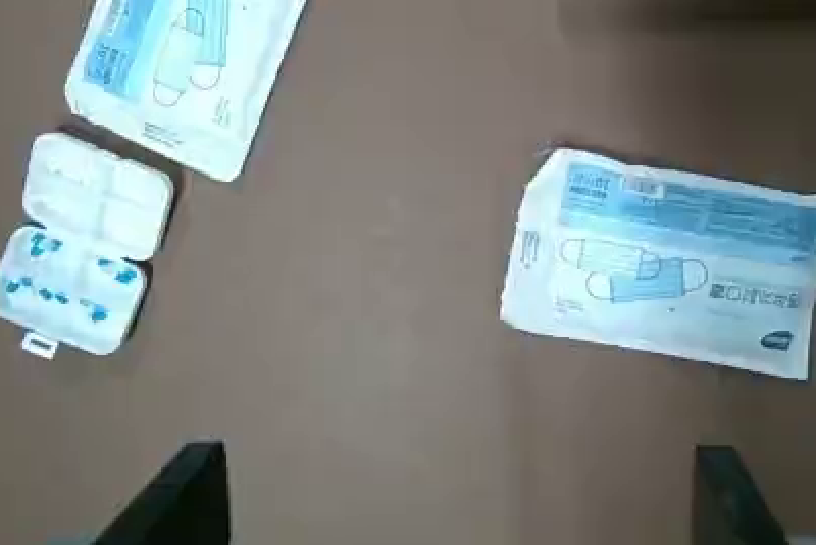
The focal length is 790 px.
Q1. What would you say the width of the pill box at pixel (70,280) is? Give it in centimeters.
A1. I'd put it at 10.8 cm.

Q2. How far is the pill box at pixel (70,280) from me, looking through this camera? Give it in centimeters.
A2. 62.1 cm or so.

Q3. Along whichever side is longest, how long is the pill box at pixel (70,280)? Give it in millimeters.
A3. Maybe 173 mm.

